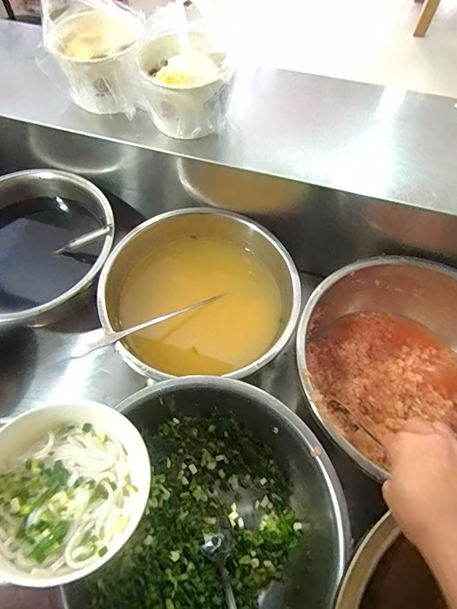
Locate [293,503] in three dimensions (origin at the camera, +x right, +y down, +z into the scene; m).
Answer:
(0.080, 0.245, 0.502)

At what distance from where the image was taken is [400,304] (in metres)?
0.630

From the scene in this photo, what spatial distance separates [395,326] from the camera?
0.627 m

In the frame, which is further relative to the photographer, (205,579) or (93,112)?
(93,112)

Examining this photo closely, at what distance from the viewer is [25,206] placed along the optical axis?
66.9cm

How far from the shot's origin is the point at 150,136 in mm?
558

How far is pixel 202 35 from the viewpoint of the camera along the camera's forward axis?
0.473 m

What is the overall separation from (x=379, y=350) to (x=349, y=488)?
0.230m

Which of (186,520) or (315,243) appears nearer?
(186,520)

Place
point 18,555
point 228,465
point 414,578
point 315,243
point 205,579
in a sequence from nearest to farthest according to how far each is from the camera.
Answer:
1. point 18,555
2. point 414,578
3. point 205,579
4. point 228,465
5. point 315,243

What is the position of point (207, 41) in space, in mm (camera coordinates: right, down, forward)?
(-28, -347, 488)

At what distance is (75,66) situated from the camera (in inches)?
19.23

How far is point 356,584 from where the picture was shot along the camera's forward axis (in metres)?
0.357

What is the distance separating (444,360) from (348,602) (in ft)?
1.235

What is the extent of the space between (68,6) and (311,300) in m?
0.504

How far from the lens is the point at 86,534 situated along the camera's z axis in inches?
12.18

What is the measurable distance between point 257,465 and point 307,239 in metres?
0.408

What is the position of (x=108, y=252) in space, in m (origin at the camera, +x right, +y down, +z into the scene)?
(-0.179, -0.078, 0.560)

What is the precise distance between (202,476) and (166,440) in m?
0.062

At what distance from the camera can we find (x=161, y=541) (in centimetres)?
44.5

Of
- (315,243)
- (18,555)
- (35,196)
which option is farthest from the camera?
(315,243)

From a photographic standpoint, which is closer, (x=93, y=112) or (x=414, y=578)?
(x=414, y=578)

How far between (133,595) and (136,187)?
0.595 meters
